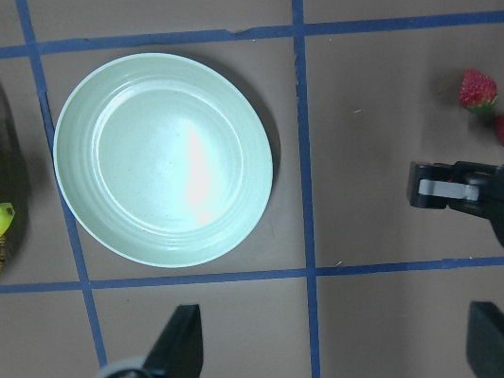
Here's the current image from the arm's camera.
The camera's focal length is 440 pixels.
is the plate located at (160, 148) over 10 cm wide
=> yes
